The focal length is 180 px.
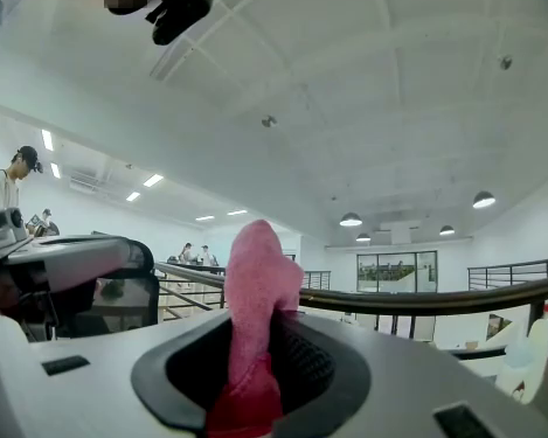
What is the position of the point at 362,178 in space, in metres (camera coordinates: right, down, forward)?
(2.327, -1.061, 4.365)

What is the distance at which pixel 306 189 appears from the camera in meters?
5.136

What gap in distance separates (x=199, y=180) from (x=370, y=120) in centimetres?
307.6

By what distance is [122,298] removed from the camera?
1.827 feet

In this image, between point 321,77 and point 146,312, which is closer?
point 146,312

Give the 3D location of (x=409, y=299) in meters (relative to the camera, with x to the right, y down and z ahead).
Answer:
(0.494, 0.285, 0.528)

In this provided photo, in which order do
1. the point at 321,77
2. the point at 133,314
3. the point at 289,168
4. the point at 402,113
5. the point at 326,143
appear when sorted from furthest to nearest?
the point at 289,168 > the point at 326,143 > the point at 402,113 > the point at 321,77 > the point at 133,314

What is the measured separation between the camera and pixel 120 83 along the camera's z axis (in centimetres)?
135.0

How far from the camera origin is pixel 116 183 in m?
4.407

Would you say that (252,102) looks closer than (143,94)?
No

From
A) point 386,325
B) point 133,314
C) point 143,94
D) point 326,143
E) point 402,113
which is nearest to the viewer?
point 133,314

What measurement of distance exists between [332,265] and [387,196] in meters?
3.831

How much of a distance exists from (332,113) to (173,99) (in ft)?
8.224

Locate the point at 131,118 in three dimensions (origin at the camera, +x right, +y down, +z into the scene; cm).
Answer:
(-167.5, -123.0, 155.0)

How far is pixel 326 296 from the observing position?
26.99 inches

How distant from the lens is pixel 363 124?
2.848 meters

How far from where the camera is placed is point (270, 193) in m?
3.790

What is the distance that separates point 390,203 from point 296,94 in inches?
193.53

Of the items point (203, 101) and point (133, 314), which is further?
point (203, 101)

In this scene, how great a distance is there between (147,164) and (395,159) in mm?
4698

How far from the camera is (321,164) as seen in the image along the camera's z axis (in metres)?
4.050

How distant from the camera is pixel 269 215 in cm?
379.4

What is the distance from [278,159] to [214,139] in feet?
5.747
